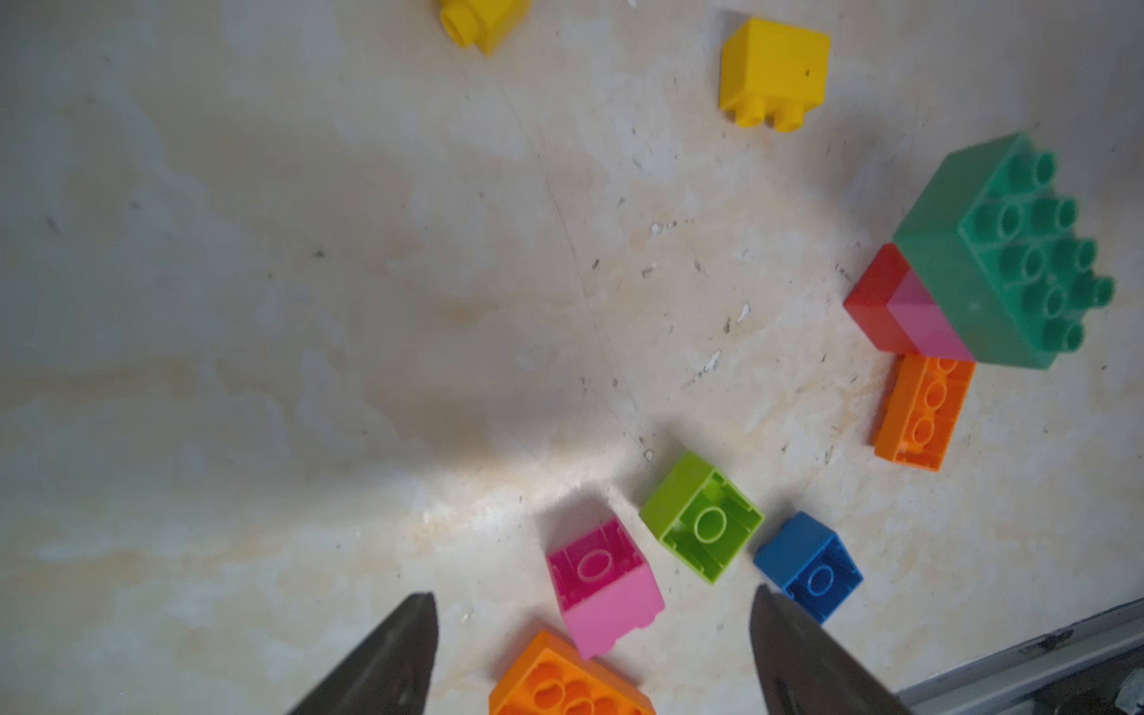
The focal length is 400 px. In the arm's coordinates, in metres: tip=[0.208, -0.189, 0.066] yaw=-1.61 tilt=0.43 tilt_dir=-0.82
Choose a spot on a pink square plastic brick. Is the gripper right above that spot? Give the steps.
Pink square plastic brick: pixel (609, 597)
Spot straight below the gripper: (540, 502)
Offset right in the picture: about 0.017 m
Offset up in the picture: about -0.020 m
Picture right, in the arm's axes = (cos(yaw), sin(yaw)) = (cos(-1.61), sin(-1.61)) = (-0.039, -0.999)
Picture up, in the arm's axes = (-sin(yaw), cos(yaw)) = (0.999, -0.039)
Move = offset right * picture right + offset up * picture up = 0.017 * (-0.039, -0.999) + (-0.020) * (0.999, -0.039) = (-0.021, -0.016) m
Goal = tip + move = (0.208, -0.189) + (-0.021, -0.016) = (0.187, -0.205) m
Length of the move = sqrt((-0.021)^2 + (-0.016)^2) = 0.026 m
Lined up (within 0.02 m)? 0.026 >= 0.02, so no
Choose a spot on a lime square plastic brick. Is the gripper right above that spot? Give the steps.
Lime square plastic brick: pixel (700, 517)
Spot straight below the gripper: (540, 502)
Offset right in the picture: about 0.058 m
Offset up in the picture: about -0.008 m
Picture right, in the arm's axes = (cos(yaw), sin(yaw)) = (cos(-1.61), sin(-1.61)) = (-0.039, -0.999)
Picture up, in the arm's axes = (-sin(yaw), cos(yaw)) = (0.999, -0.039)
Move = offset right * picture right + offset up * picture up = 0.058 * (-0.039, -0.999) + (-0.008) * (0.999, -0.039) = (-0.010, -0.058) m
Goal = tip + move = (0.208, -0.189) + (-0.010, -0.058) = (0.198, -0.247) m
Length of the move = sqrt((-0.010)^2 + (-0.058)^2) = 0.059 m
Lined up (within 0.02 m)? 0.059 >= 0.02, so no
